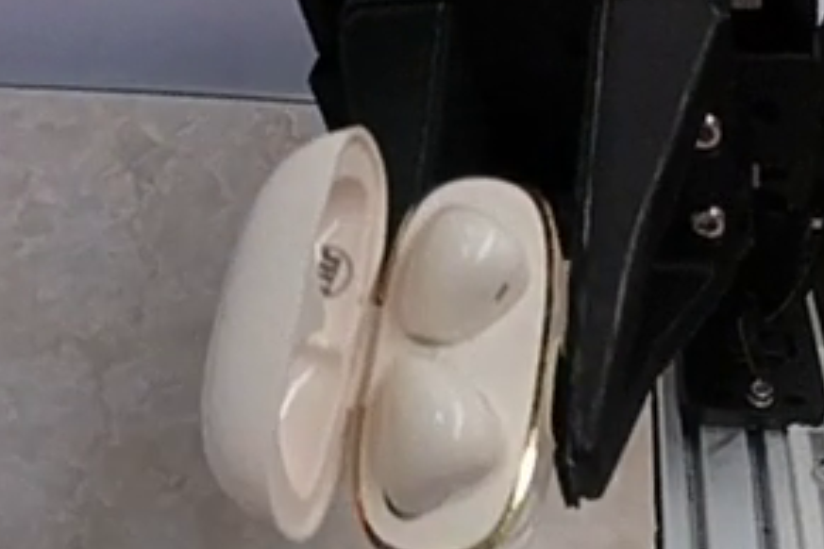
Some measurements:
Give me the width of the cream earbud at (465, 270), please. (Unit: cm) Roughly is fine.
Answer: About 2 cm, judging by the image.
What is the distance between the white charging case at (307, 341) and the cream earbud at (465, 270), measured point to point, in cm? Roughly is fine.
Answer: Around 2 cm, point to point.
